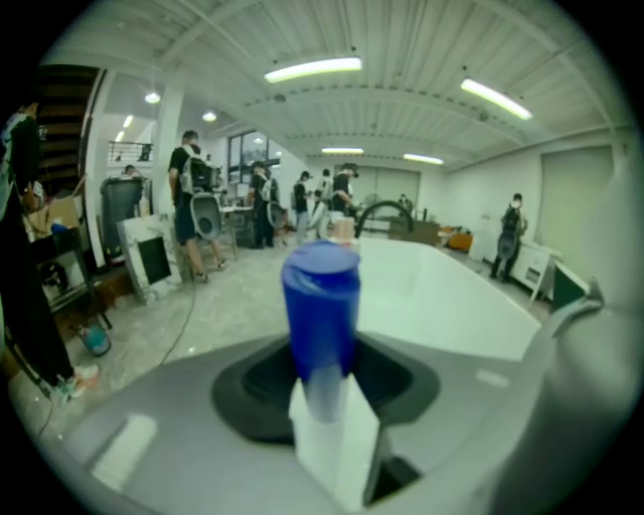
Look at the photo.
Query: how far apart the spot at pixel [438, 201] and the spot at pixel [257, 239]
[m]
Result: 6.20 m
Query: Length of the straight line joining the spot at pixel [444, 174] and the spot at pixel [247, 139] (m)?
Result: 8.60 m
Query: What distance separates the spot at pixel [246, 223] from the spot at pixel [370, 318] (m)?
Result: 2.67 m
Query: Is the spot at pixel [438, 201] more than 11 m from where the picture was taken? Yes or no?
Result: no
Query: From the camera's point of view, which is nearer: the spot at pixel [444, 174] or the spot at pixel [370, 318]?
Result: the spot at pixel [370, 318]
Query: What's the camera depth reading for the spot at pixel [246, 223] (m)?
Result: 2.65 m
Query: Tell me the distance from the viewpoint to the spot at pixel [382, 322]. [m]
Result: 0.91 m
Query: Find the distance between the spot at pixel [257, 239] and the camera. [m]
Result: 2.66 m
